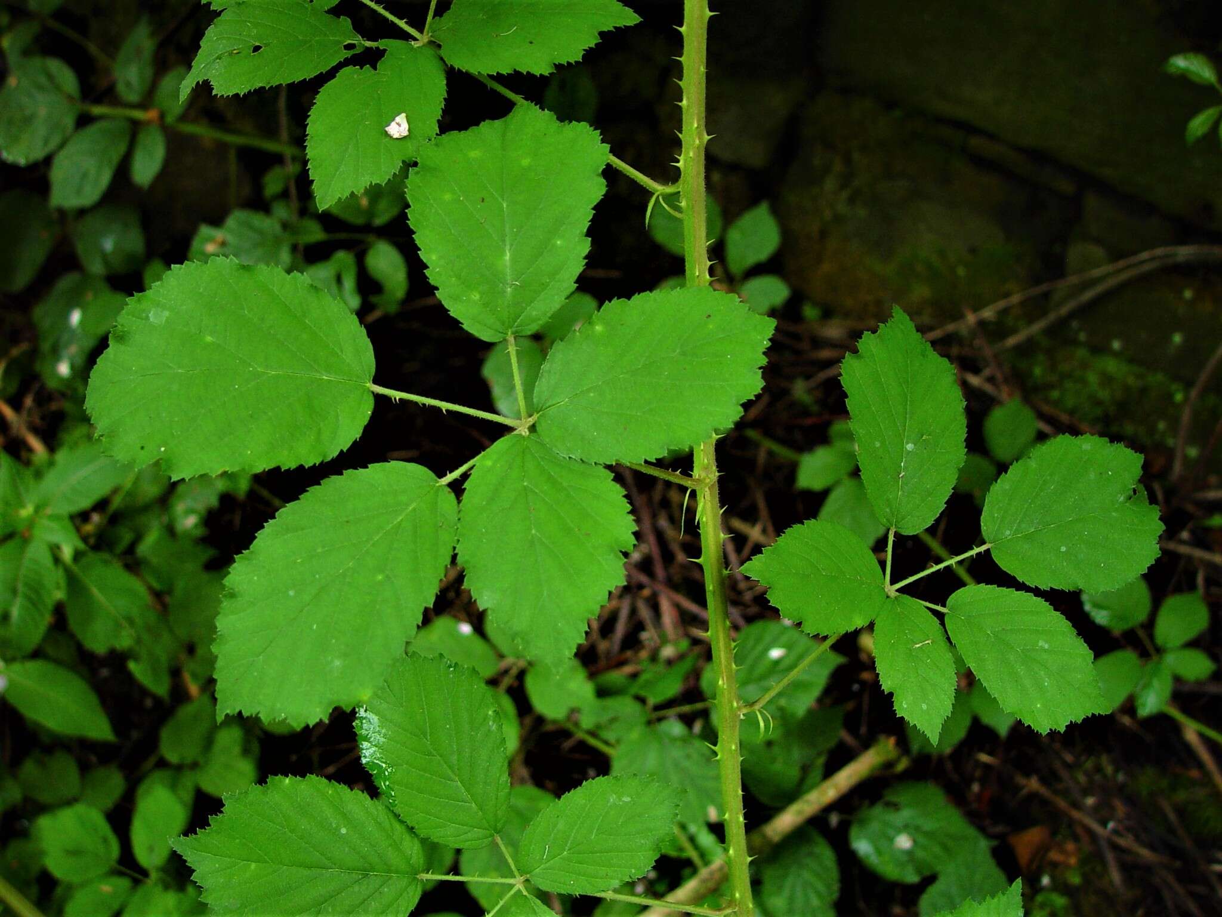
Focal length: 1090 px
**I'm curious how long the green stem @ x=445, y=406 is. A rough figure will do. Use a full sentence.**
The real-world length of the green stem @ x=445, y=406 comes to approximately 5 cm.

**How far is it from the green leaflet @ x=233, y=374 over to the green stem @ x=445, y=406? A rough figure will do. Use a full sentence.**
The vector from the green leaflet @ x=233, y=374 to the green stem @ x=445, y=406 has a length of 6 cm.

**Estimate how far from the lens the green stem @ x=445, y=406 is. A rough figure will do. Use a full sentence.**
By my estimate, the green stem @ x=445, y=406 is 31 cm from the camera.

